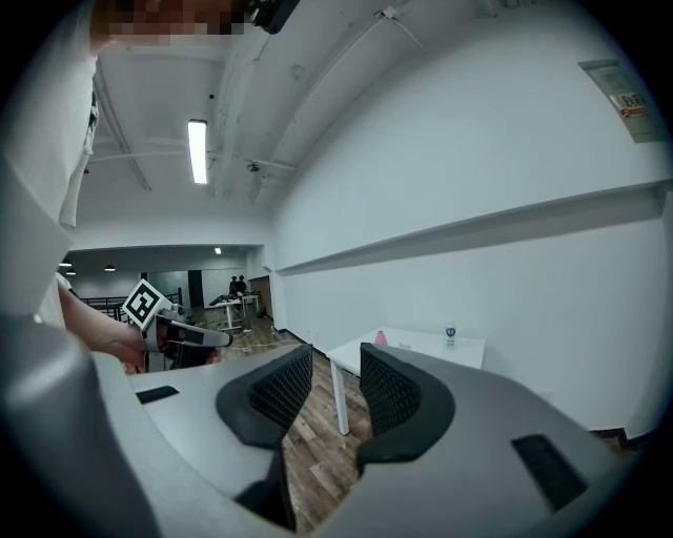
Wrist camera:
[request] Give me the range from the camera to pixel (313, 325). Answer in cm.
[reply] 249.4 cm
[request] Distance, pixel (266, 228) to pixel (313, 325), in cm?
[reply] 263.4 cm
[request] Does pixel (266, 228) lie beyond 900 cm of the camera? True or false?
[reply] False
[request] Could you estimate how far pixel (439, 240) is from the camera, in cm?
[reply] 98.2 cm
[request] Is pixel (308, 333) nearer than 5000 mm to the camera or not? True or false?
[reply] True
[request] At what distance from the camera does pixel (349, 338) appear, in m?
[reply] 1.787 m
